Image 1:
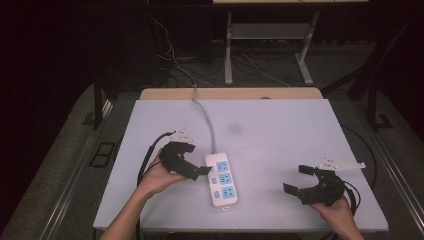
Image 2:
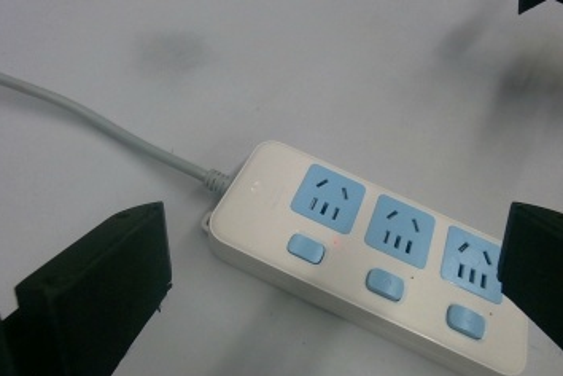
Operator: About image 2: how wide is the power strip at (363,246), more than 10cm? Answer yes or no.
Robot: no
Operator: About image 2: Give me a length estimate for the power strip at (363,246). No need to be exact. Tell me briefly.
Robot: I'd put the power strip at (363,246) at 16cm.
